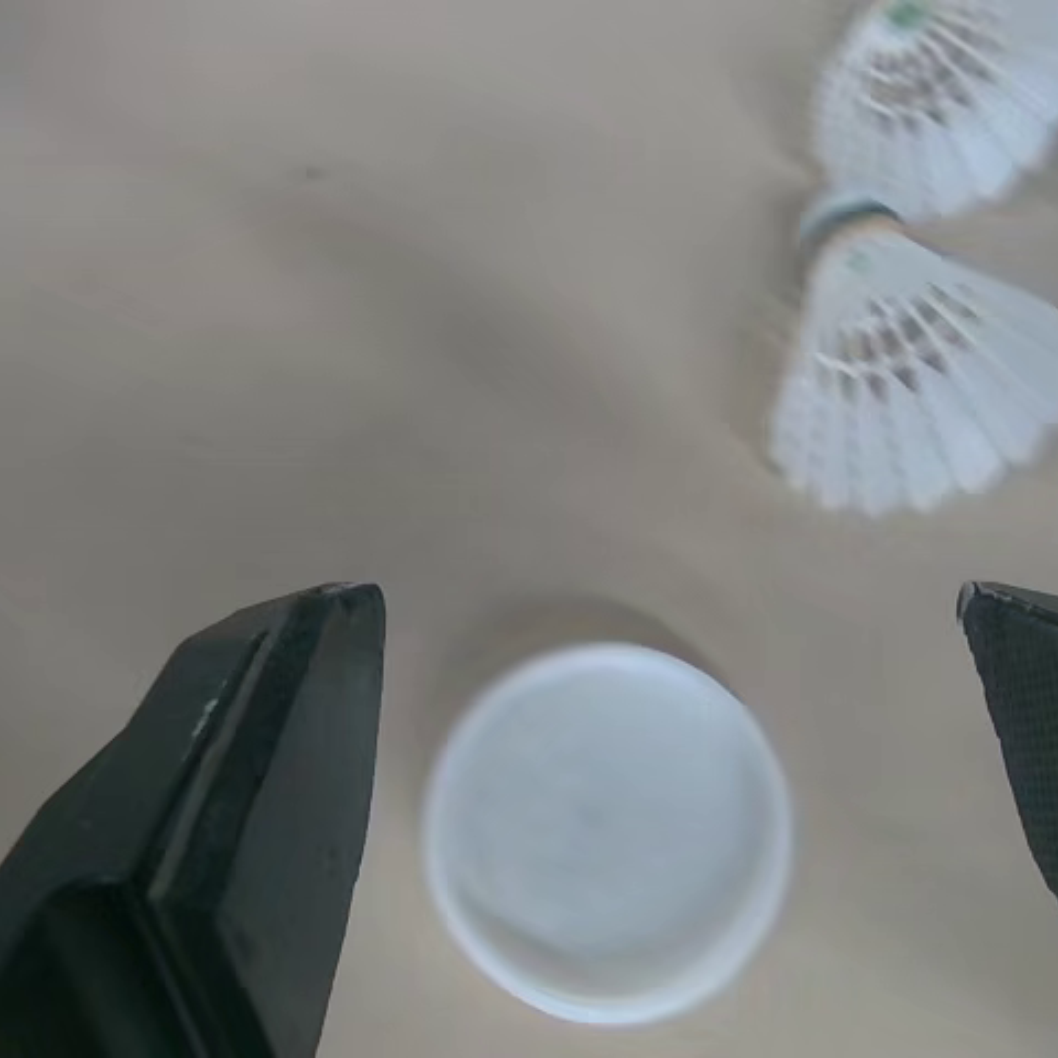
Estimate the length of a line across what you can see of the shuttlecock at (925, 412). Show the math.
True size ~ 6.2 cm
Endpoints: (910, 508), (950, 260)
Size in pixels = sqrt((950 - 910)**2 + (508 - 260)**2) = 251 px
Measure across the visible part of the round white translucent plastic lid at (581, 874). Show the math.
True size ~ 6.9 cm
Endpoints: (506, 989), (712, 679)
Size in pixels = sqrt((712 - 506)**2 + (989 - 679)**2) = 372 px
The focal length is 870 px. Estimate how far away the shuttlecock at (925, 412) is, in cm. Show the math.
Distance from the camera = focal length * true size / size in pixels = 870 * 6.2 / 251 = 21.5 cm
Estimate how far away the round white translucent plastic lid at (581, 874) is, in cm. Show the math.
Distance from the camera = focal length * true size / size in pixels = 870 * 6.9 / 372 = 16.1 cm
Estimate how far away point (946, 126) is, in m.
0.239
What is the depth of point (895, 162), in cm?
24.5
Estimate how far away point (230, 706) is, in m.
0.066
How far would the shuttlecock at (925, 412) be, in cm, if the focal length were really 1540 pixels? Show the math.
Distance from the camera = focal length * true size / size in pixels = 1540 * 6.2 / 251 = 38.0 cm
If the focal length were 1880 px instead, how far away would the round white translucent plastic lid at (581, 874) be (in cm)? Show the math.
Distance from the camera = focal length * true size / size in pixels = 1880 * 6.9 / 372 = 34.9 cm
